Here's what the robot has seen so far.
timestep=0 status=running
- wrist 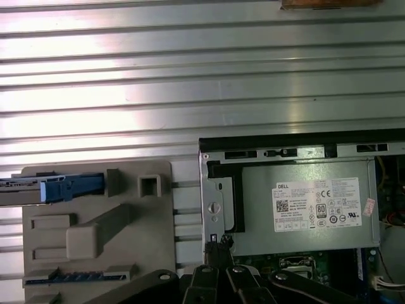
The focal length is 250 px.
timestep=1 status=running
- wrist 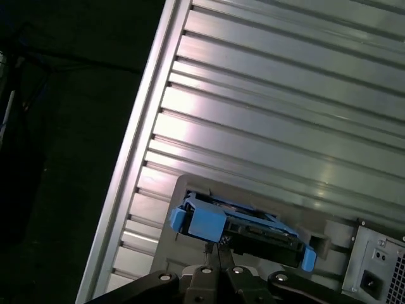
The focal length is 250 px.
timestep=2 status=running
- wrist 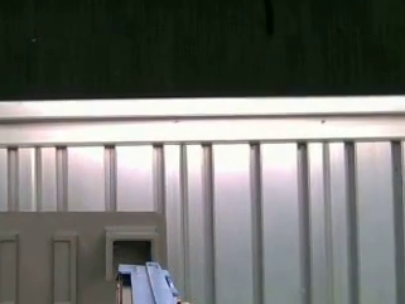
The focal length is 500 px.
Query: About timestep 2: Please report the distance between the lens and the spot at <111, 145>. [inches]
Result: Approximately 15.8 in.
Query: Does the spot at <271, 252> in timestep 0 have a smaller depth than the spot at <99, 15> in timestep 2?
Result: Yes.
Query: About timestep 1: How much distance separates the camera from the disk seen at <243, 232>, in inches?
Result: Approximately 7.9 in.
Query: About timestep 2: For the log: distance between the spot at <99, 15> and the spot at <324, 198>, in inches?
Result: Approximately 37.5 in.
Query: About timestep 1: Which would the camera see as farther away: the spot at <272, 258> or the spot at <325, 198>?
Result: The spot at <325, 198>.
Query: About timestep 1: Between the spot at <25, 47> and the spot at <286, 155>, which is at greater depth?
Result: The spot at <25, 47>.
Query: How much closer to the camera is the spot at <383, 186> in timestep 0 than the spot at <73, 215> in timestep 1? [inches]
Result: 31.4 in.
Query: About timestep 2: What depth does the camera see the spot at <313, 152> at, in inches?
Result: Approximately 17.0 in.
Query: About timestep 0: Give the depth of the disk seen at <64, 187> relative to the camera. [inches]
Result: Approximately 9.1 in.
